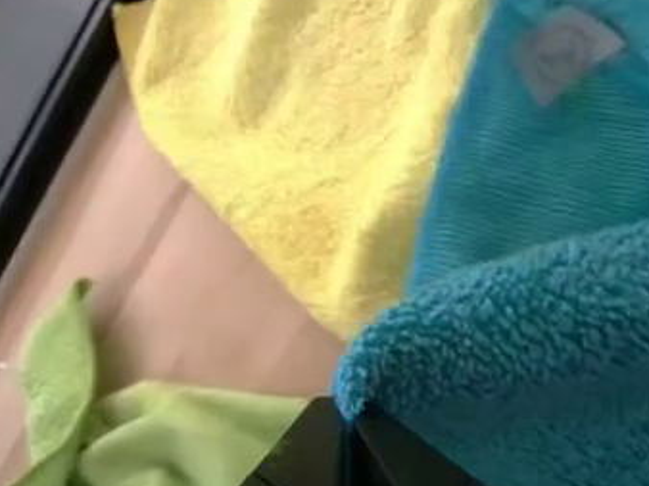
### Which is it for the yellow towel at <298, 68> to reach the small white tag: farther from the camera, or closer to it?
Closer

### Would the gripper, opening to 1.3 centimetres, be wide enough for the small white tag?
Nope

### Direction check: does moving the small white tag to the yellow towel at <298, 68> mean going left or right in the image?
Left

